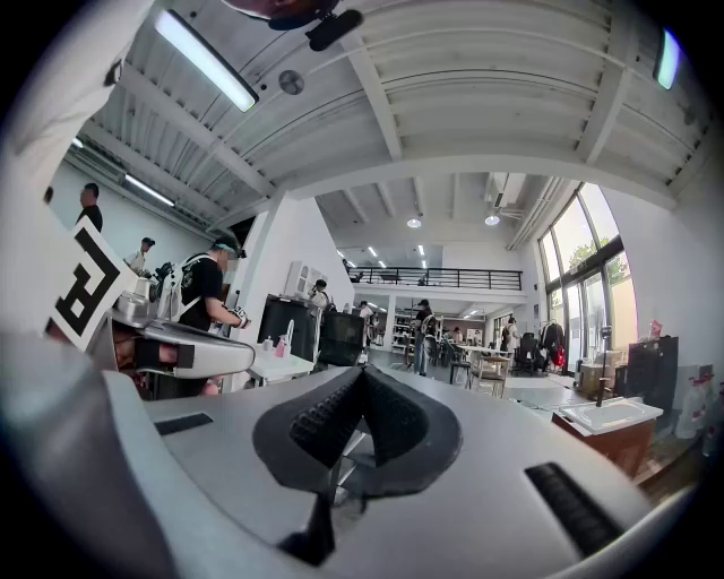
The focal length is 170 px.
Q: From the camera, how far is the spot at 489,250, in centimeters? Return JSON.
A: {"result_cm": 557.4}
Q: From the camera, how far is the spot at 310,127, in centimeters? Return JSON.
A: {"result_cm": 132.8}
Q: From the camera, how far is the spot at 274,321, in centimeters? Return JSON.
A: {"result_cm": 180.8}
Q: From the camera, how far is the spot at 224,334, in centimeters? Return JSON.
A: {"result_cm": 157.9}
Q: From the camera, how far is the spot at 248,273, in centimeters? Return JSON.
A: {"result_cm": 174.3}
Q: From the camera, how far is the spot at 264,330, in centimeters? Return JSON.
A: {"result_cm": 179.6}
